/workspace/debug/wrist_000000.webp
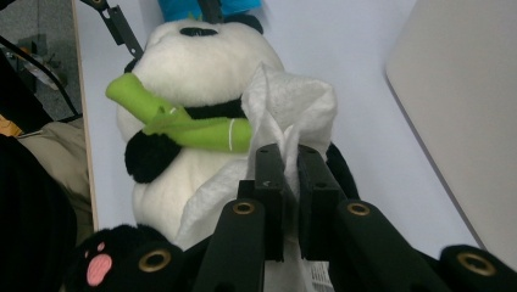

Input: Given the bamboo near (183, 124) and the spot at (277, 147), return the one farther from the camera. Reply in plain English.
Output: Between the bamboo near (183, 124) and the spot at (277, 147), the greater distance from the camera belongs to the bamboo near (183, 124).
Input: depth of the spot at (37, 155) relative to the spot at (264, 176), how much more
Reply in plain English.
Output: Taking the spot at (264, 176) as the reference, the spot at (37, 155) is farther away by 27.3cm.
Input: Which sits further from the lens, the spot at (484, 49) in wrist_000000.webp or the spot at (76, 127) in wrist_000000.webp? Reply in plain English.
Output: Seen from the camera, of the spot at (76, 127) in wrist_000000.webp and the spot at (484, 49) in wrist_000000.webp the further one is the spot at (76, 127) in wrist_000000.webp.
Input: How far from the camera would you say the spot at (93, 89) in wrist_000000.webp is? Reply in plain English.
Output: The range from the camera to the spot at (93, 89) in wrist_000000.webp is 29.8cm.
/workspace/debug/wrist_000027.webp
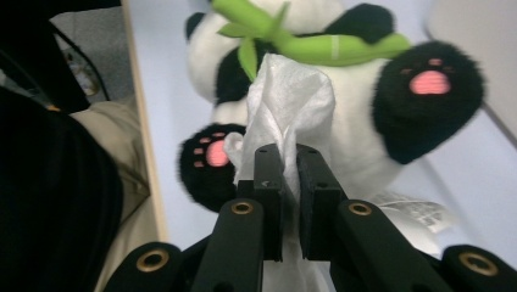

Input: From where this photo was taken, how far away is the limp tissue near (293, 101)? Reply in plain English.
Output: The z-distance from the camera to the limp tissue near (293, 101) is 11.7cm.
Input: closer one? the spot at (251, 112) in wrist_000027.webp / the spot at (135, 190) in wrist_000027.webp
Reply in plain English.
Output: Of the spot at (251, 112) in wrist_000027.webp and the spot at (135, 190) in wrist_000027.webp, nearest the camera position is the spot at (251, 112) in wrist_000027.webp.
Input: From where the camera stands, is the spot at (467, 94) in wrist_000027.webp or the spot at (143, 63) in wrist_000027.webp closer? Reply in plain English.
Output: Of the spot at (143, 63) in wrist_000027.webp and the spot at (467, 94) in wrist_000027.webp, the one nearer the lens is the spot at (467, 94) in wrist_000027.webp.
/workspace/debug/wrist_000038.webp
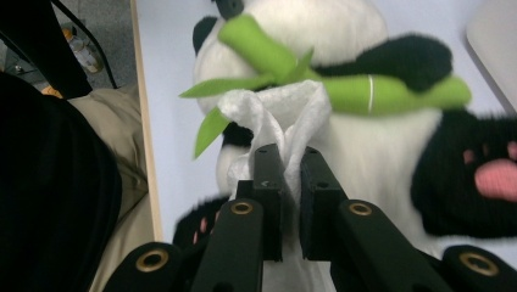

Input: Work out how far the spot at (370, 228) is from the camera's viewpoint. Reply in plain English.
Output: The depth of the spot at (370, 228) is 6.2cm.
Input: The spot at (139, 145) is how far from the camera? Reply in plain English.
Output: The estimated depth of the spot at (139, 145) from the camera is 37.0cm.
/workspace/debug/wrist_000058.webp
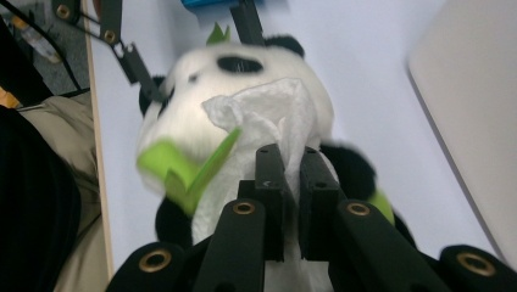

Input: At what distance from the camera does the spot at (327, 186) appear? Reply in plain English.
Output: The z-distance from the camera to the spot at (327, 186) is 7.6cm.
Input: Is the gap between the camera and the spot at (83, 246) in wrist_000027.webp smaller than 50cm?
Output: yep
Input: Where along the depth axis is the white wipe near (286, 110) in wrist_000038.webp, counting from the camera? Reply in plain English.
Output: The distance from the camera to the white wipe near (286, 110) in wrist_000038.webp is 11.6cm.
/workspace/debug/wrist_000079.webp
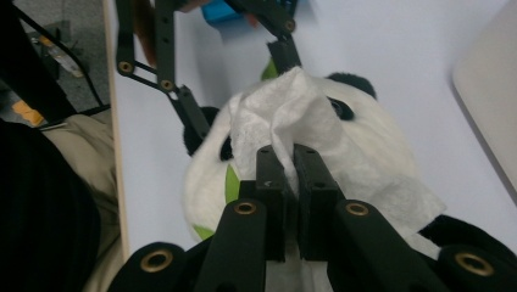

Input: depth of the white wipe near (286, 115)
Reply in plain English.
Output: The photo places the white wipe near (286, 115) at a depth of 10.1cm.
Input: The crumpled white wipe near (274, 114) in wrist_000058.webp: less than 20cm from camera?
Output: yep
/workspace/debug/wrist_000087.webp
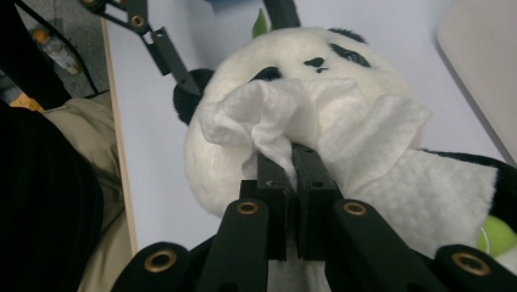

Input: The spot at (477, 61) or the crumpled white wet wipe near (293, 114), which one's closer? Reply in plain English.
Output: Comparing the crumpled white wet wipe near (293, 114) and the spot at (477, 61), the smaller distance from the camera belongs to the crumpled white wet wipe near (293, 114).
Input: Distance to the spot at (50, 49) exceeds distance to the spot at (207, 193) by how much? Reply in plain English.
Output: The spot at (50, 49) is farther from the camera than the spot at (207, 193) by 88.9cm.
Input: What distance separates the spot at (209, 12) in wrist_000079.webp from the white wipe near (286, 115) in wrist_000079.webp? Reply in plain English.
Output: Taking depth into account, the spot at (209, 12) in wrist_000079.webp and the white wipe near (286, 115) in wrist_000079.webp are 22.4cm apart.
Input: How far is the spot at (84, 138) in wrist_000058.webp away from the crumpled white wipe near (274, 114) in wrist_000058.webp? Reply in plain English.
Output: Measured in 3D, the distance from the spot at (84, 138) in wrist_000058.webp to the crumpled white wipe near (274, 114) in wrist_000058.webp is 34.9cm.
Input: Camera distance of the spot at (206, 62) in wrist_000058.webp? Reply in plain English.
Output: The distance between the lens and the spot at (206, 62) in wrist_000058.webp is 15.9cm.
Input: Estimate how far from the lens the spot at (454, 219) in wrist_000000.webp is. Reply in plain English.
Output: The estimated depth of the spot at (454, 219) in wrist_000000.webp from the camera is 23.3cm.
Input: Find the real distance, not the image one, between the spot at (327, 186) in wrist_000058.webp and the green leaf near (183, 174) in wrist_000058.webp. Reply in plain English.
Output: The real-world distance between the spot at (327, 186) in wrist_000058.webp and the green leaf near (183, 174) in wrist_000058.webp is approximately 6.6cm.
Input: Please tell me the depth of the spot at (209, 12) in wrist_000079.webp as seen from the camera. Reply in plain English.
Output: Judging by eye, the spot at (209, 12) in wrist_000079.webp is 27.4cm from the camera.
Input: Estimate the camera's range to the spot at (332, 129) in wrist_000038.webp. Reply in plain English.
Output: The range from the camera to the spot at (332, 129) in wrist_000038.webp is 11.8cm.
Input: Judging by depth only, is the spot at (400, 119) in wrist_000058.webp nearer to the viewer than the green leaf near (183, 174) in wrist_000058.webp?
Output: nope
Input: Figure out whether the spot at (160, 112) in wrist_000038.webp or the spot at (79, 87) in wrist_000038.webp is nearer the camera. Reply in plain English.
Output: Comparing how far the spot at (79, 87) in wrist_000038.webp and the spot at (160, 112) in wrist_000038.webp are from the camera, the nearer is the spot at (160, 112) in wrist_000038.webp.
